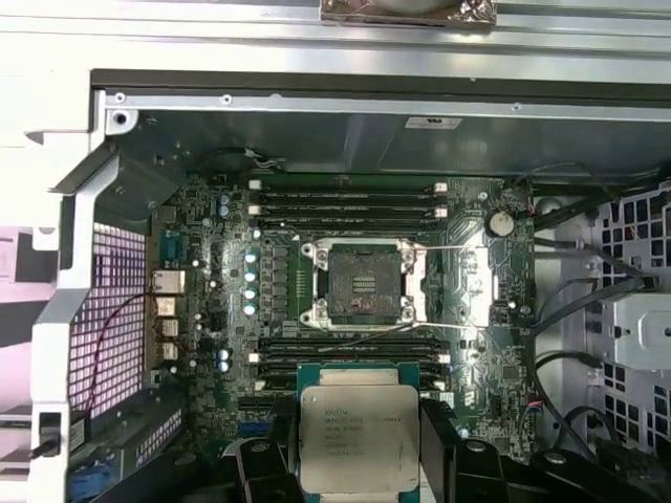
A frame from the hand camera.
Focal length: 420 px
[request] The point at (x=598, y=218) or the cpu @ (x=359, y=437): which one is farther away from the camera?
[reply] point at (x=598, y=218)
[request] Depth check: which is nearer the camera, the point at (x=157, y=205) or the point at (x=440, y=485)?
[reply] point at (x=440, y=485)
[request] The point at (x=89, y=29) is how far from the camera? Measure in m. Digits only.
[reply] 0.194
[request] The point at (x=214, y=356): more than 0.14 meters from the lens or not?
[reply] Yes.
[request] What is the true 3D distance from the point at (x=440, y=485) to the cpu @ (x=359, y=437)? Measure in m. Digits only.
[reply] 0.039
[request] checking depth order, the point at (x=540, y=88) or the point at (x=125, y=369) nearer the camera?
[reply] point at (x=540, y=88)
